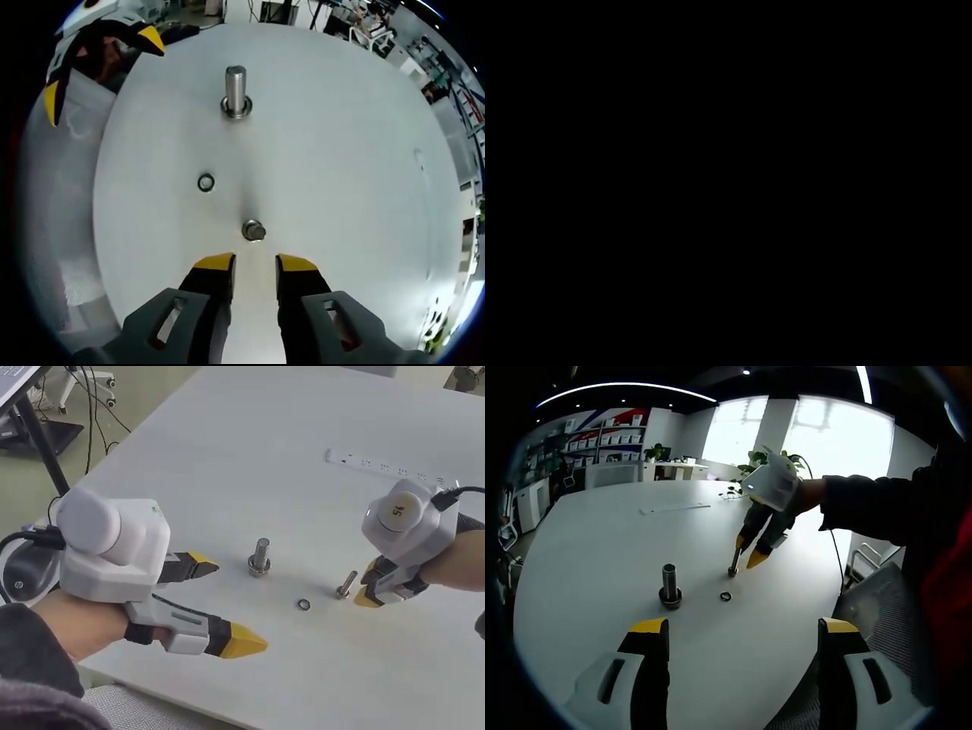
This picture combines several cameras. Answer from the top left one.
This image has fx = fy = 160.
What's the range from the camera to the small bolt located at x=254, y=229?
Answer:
136 millimetres.
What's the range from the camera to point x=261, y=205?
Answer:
153 millimetres.
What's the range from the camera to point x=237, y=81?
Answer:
121 millimetres.
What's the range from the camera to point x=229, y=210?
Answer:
150 millimetres.
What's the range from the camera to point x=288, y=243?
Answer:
145 millimetres.
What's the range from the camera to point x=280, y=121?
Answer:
179 millimetres.
